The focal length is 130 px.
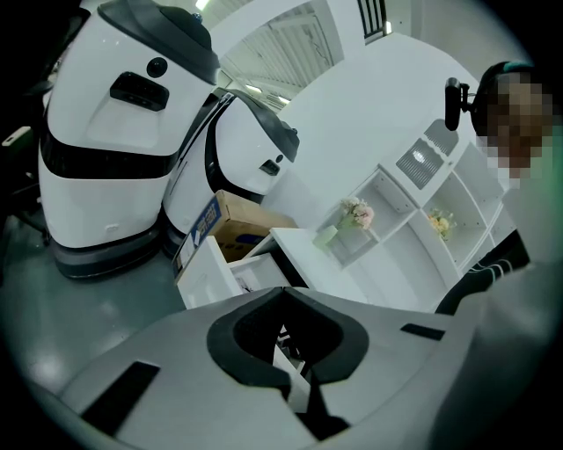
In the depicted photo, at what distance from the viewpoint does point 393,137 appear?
0.700m

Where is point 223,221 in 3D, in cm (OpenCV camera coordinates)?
(-20.0, -0.4, 43.0)

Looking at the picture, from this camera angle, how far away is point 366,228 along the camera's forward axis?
1.701ft

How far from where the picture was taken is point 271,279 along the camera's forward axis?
50.7 centimetres

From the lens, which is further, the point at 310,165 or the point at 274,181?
the point at 310,165

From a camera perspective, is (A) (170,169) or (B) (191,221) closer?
(A) (170,169)

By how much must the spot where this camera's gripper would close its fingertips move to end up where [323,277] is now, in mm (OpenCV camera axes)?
(139, 139, 331)

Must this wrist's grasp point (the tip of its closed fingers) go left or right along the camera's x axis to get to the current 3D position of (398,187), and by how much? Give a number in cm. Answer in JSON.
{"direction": "right", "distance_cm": 57.3}

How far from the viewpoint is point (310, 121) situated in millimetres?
1018

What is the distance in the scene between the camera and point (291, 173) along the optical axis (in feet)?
3.555

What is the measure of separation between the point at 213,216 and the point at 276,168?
491 mm

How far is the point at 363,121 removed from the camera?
801 mm

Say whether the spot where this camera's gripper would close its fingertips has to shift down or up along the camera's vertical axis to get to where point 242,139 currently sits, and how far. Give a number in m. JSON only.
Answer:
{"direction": "up", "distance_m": 0.439}

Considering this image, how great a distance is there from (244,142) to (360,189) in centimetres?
62.5

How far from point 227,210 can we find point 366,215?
0.557m

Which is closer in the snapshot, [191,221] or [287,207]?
[191,221]

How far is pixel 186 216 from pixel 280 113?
1352 millimetres

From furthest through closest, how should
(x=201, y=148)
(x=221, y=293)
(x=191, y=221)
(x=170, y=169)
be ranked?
(x=191, y=221), (x=201, y=148), (x=170, y=169), (x=221, y=293)

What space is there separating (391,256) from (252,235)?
0.876m

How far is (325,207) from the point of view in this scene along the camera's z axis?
3.101ft

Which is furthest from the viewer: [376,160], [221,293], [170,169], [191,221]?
[376,160]

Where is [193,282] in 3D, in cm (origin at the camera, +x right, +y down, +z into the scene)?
(-18.9, 12.8, 24.1)

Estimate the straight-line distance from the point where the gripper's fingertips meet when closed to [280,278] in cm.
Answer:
41.3

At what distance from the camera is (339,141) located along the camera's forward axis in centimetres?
90.1

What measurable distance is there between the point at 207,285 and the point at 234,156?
0.560 metres

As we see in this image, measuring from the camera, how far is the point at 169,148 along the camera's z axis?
0.368 meters

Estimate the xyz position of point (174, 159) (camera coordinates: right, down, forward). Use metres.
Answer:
(-0.452, -0.269, 0.439)
